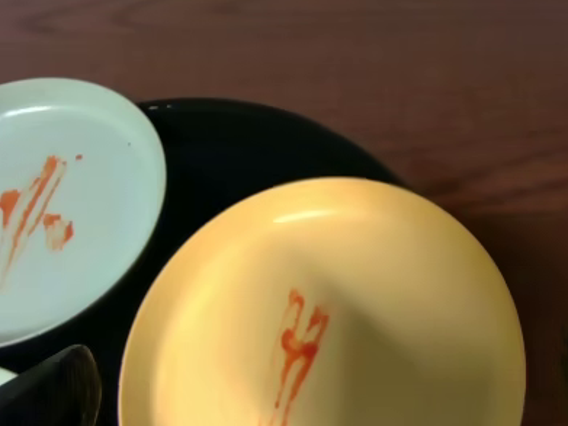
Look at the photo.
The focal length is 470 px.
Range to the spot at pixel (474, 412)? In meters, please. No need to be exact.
Looks like 0.20 meters.
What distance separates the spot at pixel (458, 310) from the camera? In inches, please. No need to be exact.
9 inches or so.
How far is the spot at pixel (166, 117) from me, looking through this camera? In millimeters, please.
337 millimeters, roughly.
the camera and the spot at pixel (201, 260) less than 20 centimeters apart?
No
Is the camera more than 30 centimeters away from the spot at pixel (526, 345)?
No
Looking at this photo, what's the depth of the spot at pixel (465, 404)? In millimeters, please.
Approximately 200 millimeters.
